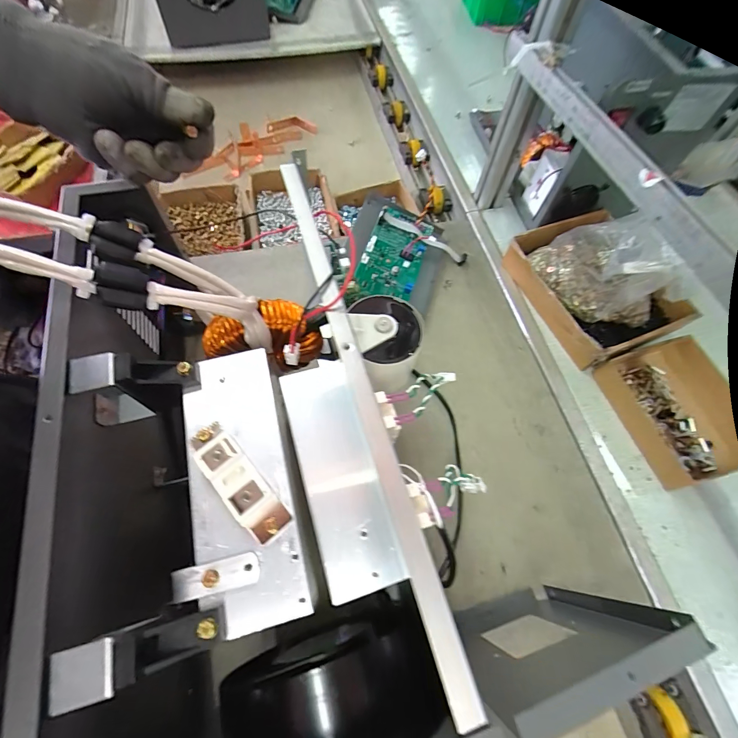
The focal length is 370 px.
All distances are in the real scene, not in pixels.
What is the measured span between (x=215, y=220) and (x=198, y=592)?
0.64 meters

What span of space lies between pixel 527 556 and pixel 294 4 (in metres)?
1.16

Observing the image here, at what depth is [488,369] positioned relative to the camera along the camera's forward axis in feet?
1.68

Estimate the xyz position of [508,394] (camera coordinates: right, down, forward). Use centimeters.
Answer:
(18.8, 3.5, 50.3)

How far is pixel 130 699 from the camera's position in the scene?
0.33m

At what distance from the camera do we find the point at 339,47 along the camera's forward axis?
0.83m

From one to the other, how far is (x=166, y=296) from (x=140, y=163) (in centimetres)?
10.4

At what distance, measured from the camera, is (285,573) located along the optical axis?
0.773 feet

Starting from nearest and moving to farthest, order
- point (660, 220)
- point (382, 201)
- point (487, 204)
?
point (660, 220) < point (382, 201) < point (487, 204)

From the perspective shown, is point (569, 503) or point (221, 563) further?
point (569, 503)

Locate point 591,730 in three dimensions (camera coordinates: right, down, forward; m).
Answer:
(0.244, 0.396, 0.406)

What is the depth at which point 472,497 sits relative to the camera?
0.45 meters

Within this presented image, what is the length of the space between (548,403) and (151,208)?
0.52 metres

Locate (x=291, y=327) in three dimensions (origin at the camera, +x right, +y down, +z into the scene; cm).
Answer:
(-7.3, -4.0, 35.1)

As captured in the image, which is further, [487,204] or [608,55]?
[487,204]

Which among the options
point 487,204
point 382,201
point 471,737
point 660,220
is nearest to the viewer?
point 471,737

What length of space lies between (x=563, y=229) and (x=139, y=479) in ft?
2.09

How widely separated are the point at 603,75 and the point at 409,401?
58.5 centimetres

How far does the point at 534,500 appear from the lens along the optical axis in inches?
17.60

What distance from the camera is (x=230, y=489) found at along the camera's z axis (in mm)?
246

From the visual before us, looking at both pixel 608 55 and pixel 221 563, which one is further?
pixel 608 55

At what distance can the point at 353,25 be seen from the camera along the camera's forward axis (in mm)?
892

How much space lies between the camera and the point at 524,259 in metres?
0.54
